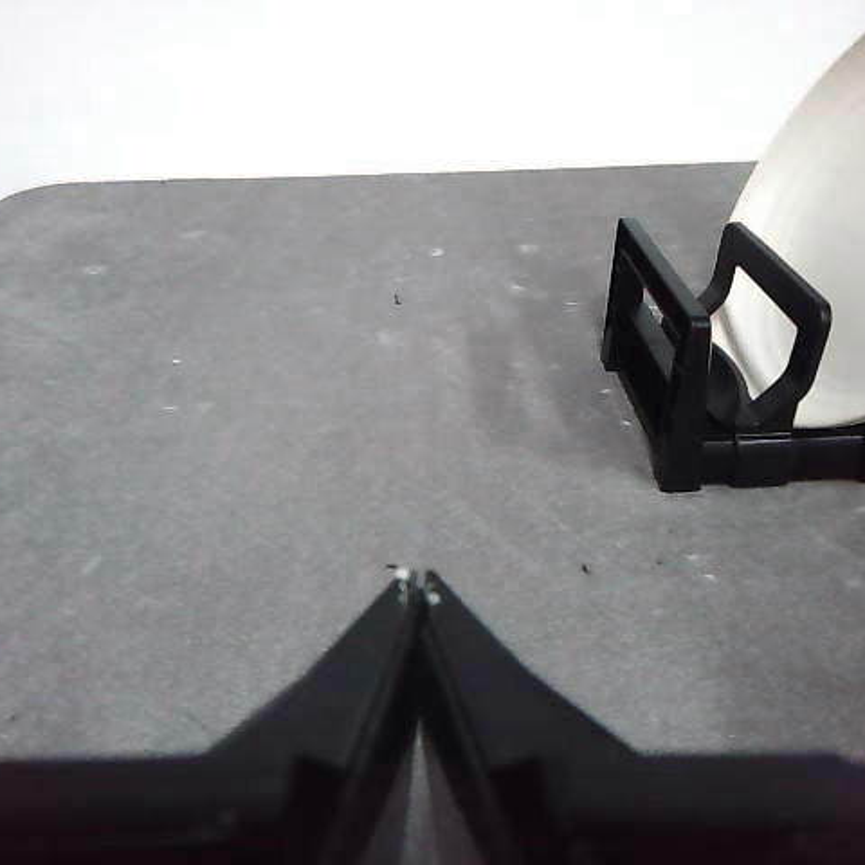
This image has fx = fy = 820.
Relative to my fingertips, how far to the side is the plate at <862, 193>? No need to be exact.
Right by 21 centimetres

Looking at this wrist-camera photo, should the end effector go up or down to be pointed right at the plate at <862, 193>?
Up

